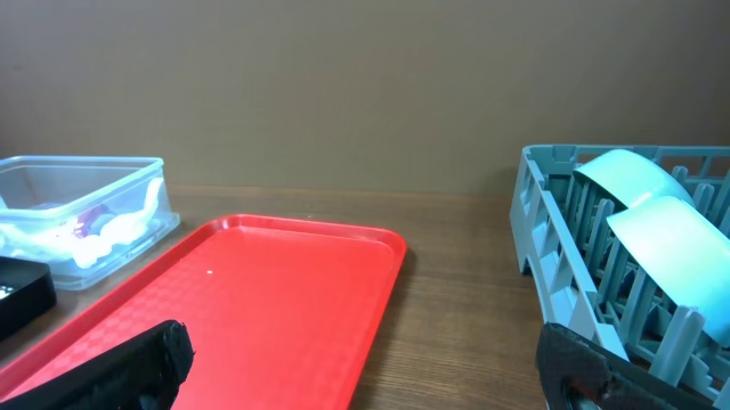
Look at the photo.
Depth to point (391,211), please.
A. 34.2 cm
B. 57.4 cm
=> B. 57.4 cm
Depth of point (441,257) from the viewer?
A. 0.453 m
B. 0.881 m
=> A. 0.453 m
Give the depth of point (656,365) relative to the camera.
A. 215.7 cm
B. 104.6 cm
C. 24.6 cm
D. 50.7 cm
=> C. 24.6 cm
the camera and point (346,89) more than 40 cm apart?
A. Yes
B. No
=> A. Yes
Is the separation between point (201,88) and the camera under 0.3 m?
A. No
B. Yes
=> A. No
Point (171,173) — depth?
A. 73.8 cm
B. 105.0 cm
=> A. 73.8 cm
